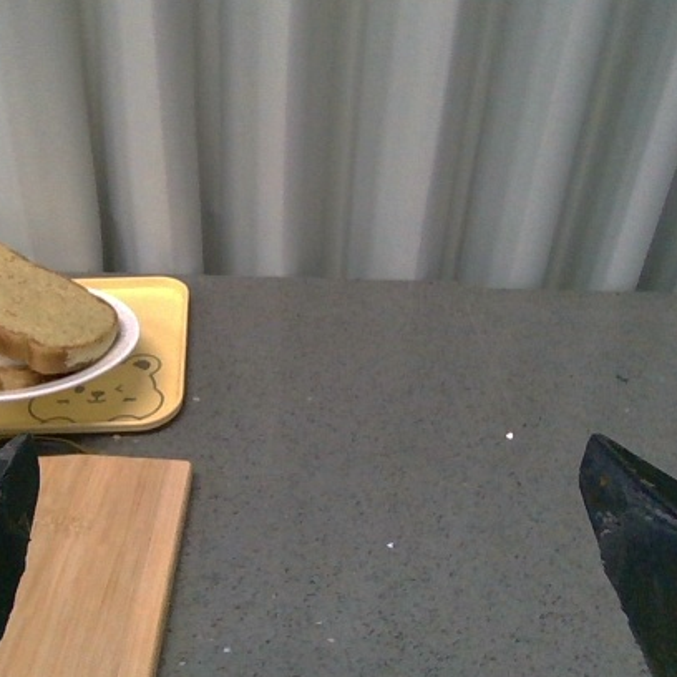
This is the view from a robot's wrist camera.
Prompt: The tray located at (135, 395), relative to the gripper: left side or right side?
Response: left

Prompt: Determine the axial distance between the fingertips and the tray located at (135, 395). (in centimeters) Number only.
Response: 35

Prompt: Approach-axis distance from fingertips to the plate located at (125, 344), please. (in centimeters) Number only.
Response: 35

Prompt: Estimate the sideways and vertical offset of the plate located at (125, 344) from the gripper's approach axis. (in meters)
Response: left: 0.10 / down: 0.21

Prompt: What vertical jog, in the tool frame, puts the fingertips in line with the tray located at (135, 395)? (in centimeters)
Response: down: 26

